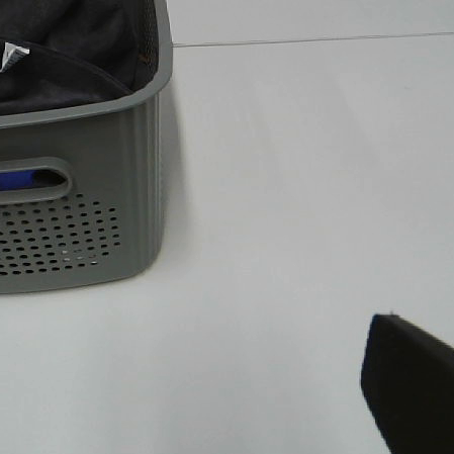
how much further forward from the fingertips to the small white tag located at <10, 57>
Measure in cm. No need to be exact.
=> 37 cm
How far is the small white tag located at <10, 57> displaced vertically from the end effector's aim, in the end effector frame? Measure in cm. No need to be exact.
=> 5 cm up
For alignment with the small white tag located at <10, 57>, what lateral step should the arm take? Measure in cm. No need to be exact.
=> 13 cm left
